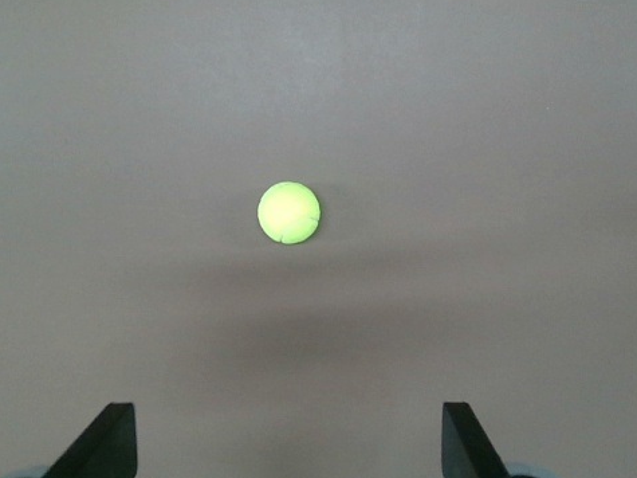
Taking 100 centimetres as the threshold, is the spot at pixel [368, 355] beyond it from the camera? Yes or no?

no

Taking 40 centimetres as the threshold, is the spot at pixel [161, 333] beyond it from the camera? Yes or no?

yes

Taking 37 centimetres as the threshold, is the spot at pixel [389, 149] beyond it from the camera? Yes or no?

yes

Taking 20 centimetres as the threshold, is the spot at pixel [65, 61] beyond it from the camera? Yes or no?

yes

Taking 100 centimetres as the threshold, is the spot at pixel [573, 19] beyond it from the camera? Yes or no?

no

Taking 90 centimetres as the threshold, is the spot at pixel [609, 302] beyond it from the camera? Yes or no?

no

